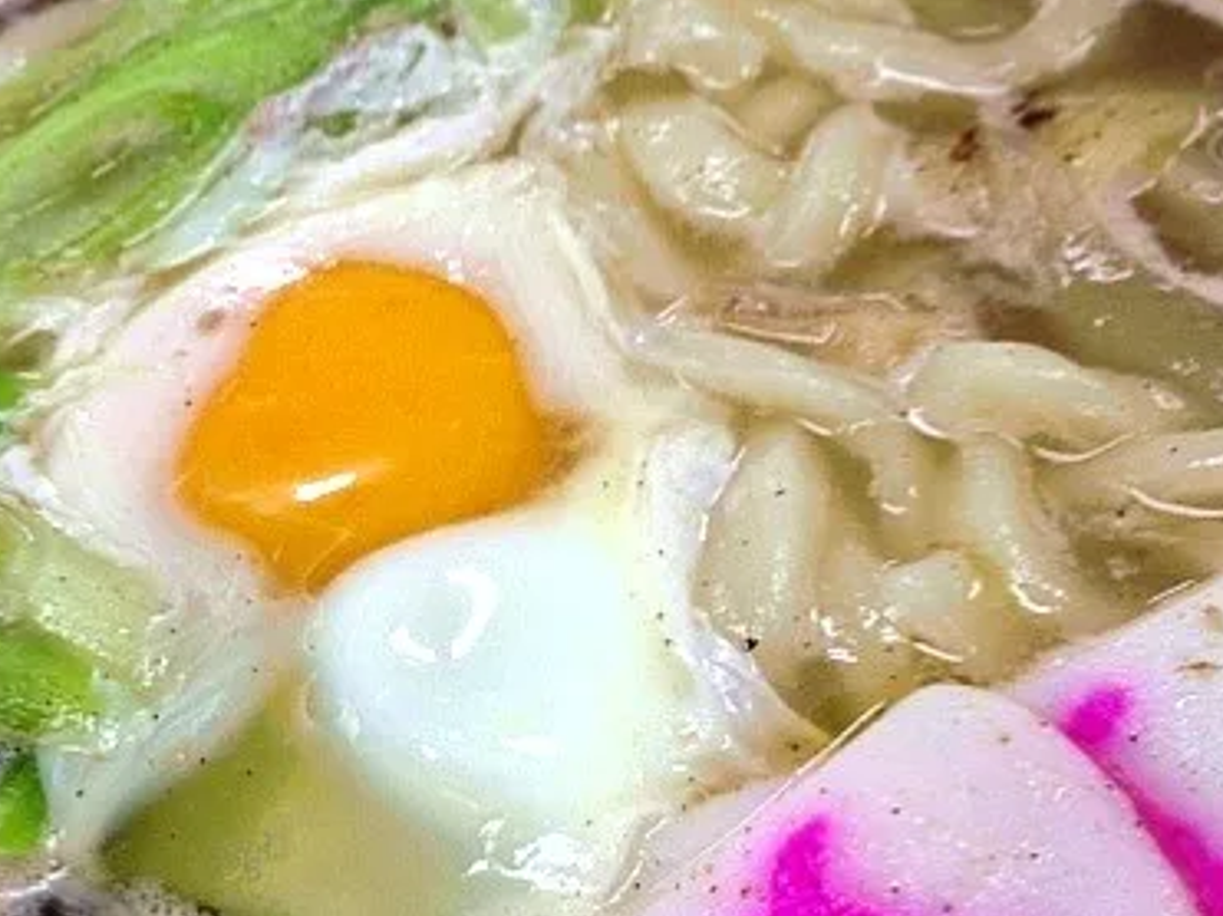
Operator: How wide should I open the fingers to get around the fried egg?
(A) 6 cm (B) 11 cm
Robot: (A) 6 cm
